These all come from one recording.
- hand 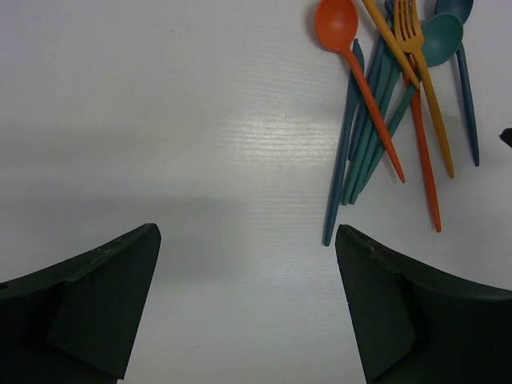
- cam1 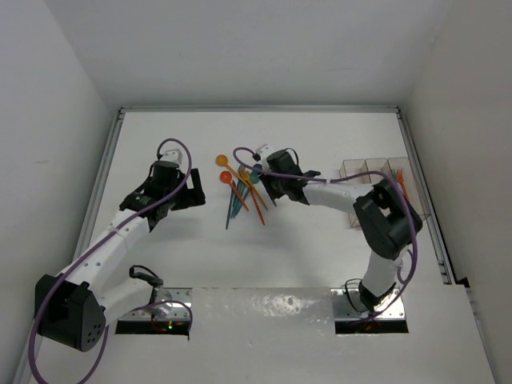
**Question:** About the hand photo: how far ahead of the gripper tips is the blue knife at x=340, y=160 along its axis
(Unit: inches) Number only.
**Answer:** 4.8

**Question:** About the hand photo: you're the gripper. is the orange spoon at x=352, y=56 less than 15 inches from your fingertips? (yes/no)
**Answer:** Yes

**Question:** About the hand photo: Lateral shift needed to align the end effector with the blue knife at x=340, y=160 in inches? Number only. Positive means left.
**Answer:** -3.2

